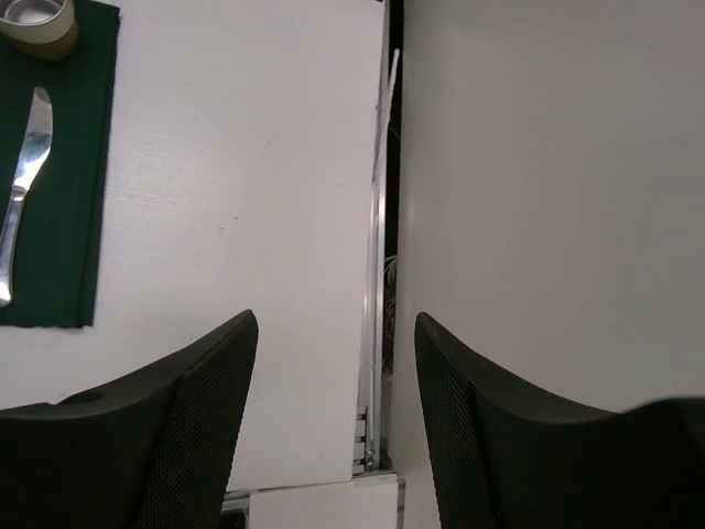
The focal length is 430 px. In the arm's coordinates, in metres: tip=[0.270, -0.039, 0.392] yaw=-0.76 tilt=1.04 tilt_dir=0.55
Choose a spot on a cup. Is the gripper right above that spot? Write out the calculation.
Cup: pixel (40, 28)
Where the gripper would land: (215, 312)
Offset right in the image ≈ -0.170 m
Offset up in the image ≈ 0.258 m
Image right, in the arm's axes = (cos(yaw), sin(yaw)) = (cos(-0.76), sin(-0.76)) = (0.725, -0.689)
Image up, in the arm's axes = (-sin(yaw), cos(yaw)) = (0.689, 0.725)
Move = offset right · image right + offset up · image up = -0.170 · (0.725, -0.689) + 0.258 · (0.689, 0.725) = (0.055, 0.304) m
New position = tip + move = (0.270, -0.039) + (0.055, 0.304) = (0.325, 0.265) m
Distance to move = √(0.055² + 0.304²) = 0.309 m
Lined up (within 0.02 m)? 0.309 ≥ 0.02, so no
